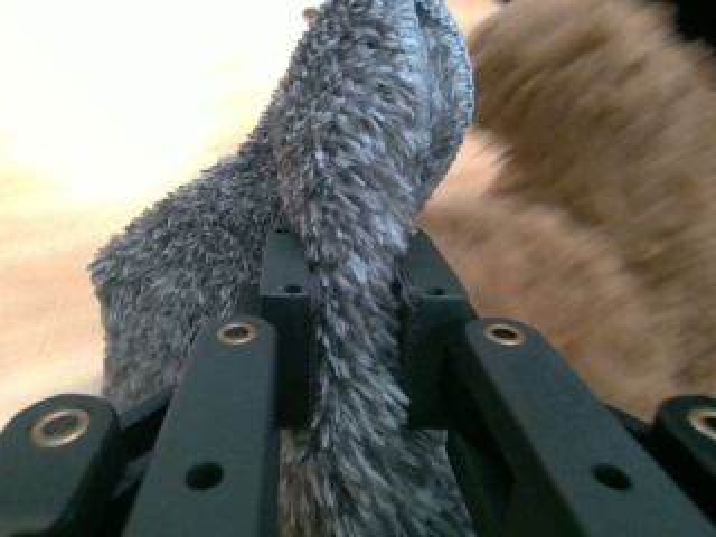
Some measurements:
The spot at pixel column 25, row 356 and the grey cloth at pixel column 354, row 224: distance (inches)?
approximately 6.6 in
If I drew a straight line from the spot at pixel column 124, row 86 to the spot at pixel column 314, row 236, how long would it be (inches)?
approximately 10.8 in
The grey cloth at pixel column 354, row 224 — depth (inches)?
approximately 3.8 in
How far away from the viewer does the spot at pixel column 68, row 148 sit (inches)?
approximately 10.1 in
Estimate how far from the lens the spot at pixel column 139, row 325 is. Measure in inches.
approximately 5.5 in
If I'm looking through this camera, how far away is the spot at pixel column 314, row 236 (inches)?
approximately 3.8 in
Report the depth value at the spot at pixel column 25, row 356. Measure in inches.
approximately 7.3 in
